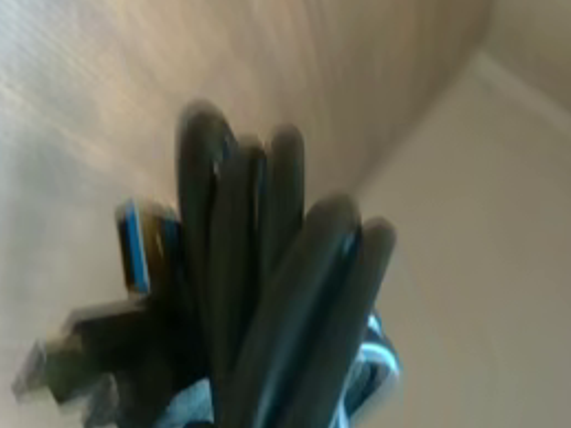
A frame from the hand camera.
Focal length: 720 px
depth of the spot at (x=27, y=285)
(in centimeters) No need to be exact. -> It's 38 centimeters away.
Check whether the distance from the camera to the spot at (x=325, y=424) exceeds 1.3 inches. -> Yep.
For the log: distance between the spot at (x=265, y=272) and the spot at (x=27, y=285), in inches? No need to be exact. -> Around 13 inches, point to point.
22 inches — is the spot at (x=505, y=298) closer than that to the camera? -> Nope.
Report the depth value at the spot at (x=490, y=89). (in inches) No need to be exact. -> Approximately 37 inches.
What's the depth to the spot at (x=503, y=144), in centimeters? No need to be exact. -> Estimated at 92 centimeters.
